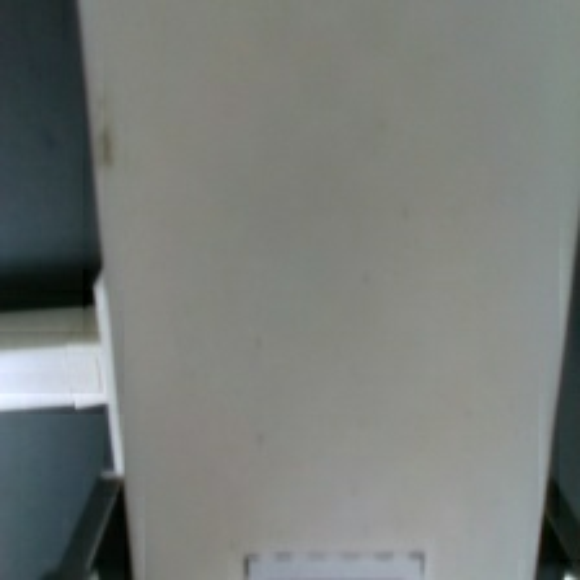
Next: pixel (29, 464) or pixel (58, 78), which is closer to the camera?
Pixel (58, 78).
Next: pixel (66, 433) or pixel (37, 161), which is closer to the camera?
Pixel (37, 161).
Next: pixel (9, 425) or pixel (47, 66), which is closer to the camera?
Pixel (47, 66).
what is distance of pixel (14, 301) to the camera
23.9 cm.
